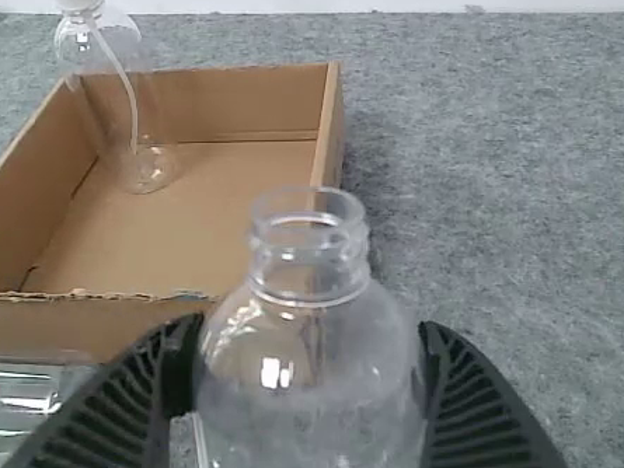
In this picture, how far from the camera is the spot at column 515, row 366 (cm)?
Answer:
24.6
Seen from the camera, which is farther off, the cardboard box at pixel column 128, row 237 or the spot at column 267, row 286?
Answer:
cardboard box at pixel column 128, row 237
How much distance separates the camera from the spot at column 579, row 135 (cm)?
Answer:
33.3
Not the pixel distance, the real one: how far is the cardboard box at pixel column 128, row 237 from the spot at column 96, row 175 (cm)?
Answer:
5.9
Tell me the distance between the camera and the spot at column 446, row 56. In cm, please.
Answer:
40.0
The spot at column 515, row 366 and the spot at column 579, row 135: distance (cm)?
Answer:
14.8
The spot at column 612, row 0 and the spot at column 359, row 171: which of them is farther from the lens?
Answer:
spot at column 612, row 0
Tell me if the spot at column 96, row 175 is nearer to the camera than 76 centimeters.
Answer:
Yes
